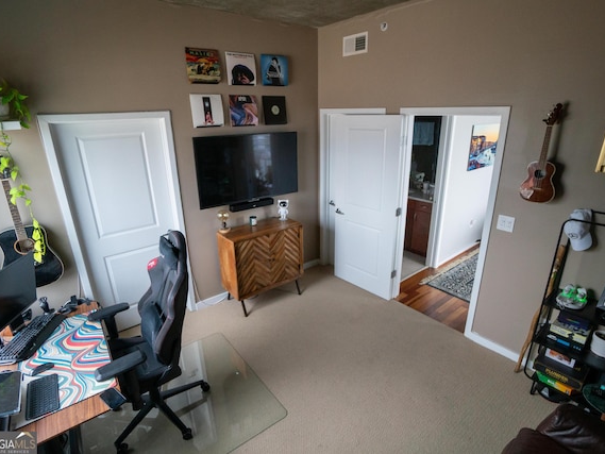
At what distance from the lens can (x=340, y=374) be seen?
8.53 feet

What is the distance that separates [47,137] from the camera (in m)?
2.41

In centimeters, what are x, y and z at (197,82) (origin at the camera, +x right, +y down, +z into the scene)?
(-91, -125, 292)

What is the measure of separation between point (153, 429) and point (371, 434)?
1.41 meters

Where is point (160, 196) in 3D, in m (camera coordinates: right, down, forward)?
(-1.29, -0.28, 3.05)

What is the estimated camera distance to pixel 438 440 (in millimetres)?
2060

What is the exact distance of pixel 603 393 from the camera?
1.86 metres

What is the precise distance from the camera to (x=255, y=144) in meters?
3.35

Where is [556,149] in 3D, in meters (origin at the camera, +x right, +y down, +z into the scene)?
(1.69, -0.51, 2.18)

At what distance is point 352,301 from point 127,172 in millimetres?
2497

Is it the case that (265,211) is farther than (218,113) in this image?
Yes

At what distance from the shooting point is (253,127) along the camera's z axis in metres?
3.37

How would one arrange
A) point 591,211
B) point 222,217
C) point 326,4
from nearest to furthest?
point 591,211 < point 326,4 < point 222,217

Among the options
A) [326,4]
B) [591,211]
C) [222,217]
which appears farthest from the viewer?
[222,217]

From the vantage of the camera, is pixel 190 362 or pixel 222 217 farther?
pixel 222 217

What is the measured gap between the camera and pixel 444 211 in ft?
13.5

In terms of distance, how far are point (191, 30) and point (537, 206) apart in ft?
9.91

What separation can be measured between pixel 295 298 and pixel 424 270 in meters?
1.76

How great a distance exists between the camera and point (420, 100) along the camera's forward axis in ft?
9.33

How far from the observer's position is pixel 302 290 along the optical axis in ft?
12.6

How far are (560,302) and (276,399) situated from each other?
6.71 ft

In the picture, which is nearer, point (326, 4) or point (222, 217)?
point (326, 4)

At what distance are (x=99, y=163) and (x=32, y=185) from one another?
468 mm
